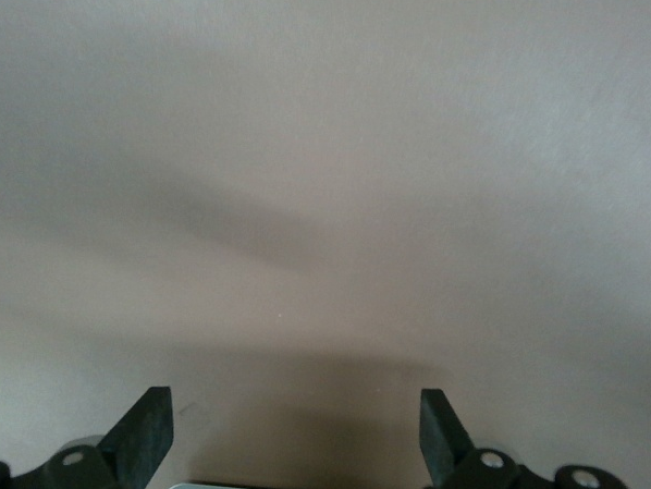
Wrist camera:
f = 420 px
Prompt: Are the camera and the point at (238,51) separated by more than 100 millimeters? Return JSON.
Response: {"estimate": true}

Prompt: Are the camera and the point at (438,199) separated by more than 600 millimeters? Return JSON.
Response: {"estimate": false}

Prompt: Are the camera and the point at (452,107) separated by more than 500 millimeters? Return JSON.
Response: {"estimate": false}

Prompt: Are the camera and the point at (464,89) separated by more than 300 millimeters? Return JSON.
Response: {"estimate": false}

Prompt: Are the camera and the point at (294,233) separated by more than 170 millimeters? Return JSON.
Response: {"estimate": true}

